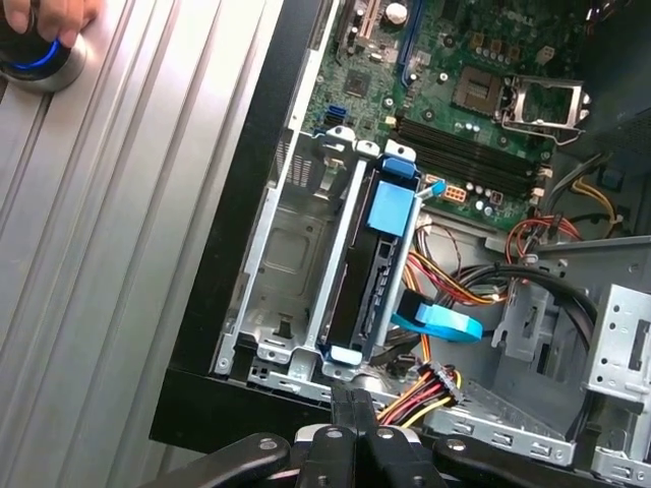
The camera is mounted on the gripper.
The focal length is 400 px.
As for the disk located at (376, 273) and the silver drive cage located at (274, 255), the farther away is the silver drive cage.
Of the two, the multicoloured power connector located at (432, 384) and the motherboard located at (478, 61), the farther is the motherboard.
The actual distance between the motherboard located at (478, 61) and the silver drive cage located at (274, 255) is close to 26.5cm.
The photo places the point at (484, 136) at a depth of 37.4cm.
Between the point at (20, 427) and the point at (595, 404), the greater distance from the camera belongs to the point at (20, 427).
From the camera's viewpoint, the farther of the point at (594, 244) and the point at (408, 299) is the point at (594, 244).
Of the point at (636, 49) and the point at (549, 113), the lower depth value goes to the point at (636, 49).
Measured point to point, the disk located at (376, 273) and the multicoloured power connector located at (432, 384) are 6.4cm apart.
